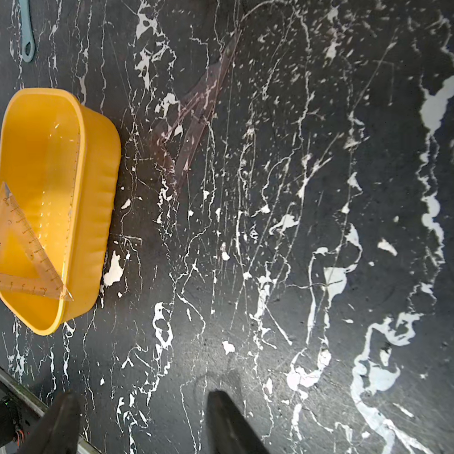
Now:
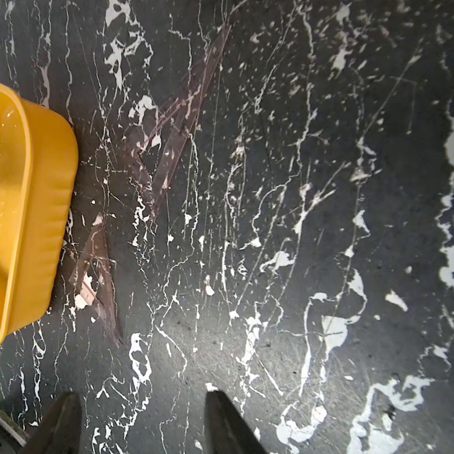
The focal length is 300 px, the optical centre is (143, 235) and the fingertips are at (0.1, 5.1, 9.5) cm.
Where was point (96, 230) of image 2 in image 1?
[124, 213]
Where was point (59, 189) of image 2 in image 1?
[107, 177]
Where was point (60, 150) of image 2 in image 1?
[108, 142]
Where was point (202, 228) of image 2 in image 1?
[218, 201]
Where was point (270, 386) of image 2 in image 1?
[280, 337]
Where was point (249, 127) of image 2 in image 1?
[258, 111]
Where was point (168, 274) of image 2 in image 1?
[188, 245]
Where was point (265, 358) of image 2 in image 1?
[275, 312]
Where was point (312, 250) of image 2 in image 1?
[314, 211]
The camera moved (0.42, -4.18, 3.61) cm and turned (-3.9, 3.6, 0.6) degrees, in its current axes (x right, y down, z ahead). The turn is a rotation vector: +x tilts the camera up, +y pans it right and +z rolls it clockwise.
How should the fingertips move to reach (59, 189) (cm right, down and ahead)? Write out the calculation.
Match in image 1: (107, 177)
Lens distortion: small
With the camera's turn undone = (107, 177) rotated by (3.9, -3.6, -0.6) degrees = (86, 155)
Parallax in y = 155 - 189 = -34 px
Pixels from centre = 155 - 235 = -80 px
Depth = (focal length * move down - pixels from centre * move ahead) / parallax = (300 * (-4.18) - (-80) * 3.61) / (-34) = (-1254 - (-288.8)) / (-34) = -965.2 / (-34) = 28.4 cm
Right of the camera: about -7.9 cm
Down from the camera: about -4.0 cm
Offset = (right, down, depth) - fingertips = (-7.9, -4.0, 28.4) - (0.1, 5.1, 9.5) = (-8.0, -9.1, 18.9) cm
Would closing now pinch that exact spot? no
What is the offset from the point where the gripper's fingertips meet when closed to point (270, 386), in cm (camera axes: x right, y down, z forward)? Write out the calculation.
Match in image 1: (280, 337)
Lens distortion: small
With the camera's turn undone = (280, 337) rotated by (3.9, -3.6, -0.6) degrees = (256, 311)
Parallax in y = 311 - 386 = -75 px
Pixels from centre = 311 - 235 = 76 px
Depth = (focal length * move down - pixels from centre * move ahead) / parallax = (300 * (-4.18) - 76 * 3.61) / (-75) = (-1254 - 274.36) / (-75) = -1528.36 / (-75) = 20.4 cm
Right of the camera: about 8.6 cm
Down from the camera: about 9.5 cm
Offset = (right, down, depth) - fingertips = (8.6, 9.5, 20.4) - (0.1, 5.1, 9.5) = (8.5, 4.4, 10.9) cm
Would closing now pinch that exact spot? no
